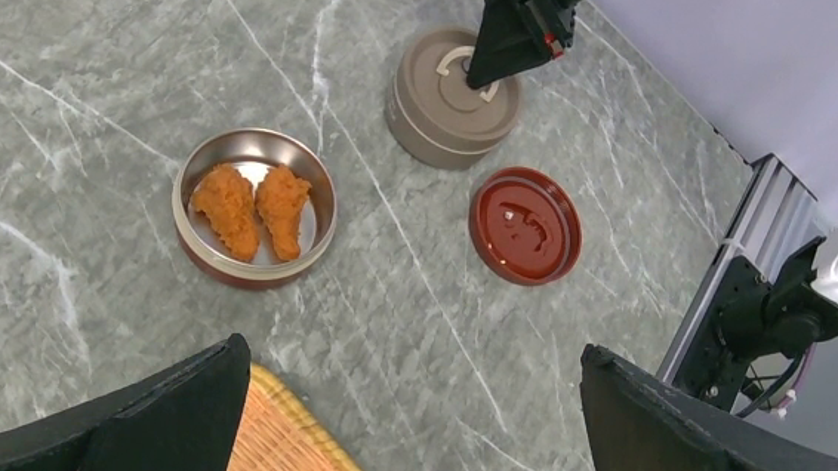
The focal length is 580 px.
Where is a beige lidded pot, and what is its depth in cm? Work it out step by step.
Pixel: (453, 94)
Edge pixels: (404, 53), (491, 148)
Apparent span = √((491 - 404)² + (148 - 53)²) = 129 px
Actual span ≈ 11.0 cm
Depth = focal length × actual span / apparent span = 580 × 11.0 / 129 = 49.5 cm
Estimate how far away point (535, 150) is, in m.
0.605
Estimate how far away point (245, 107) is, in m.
0.488
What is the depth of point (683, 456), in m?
0.088
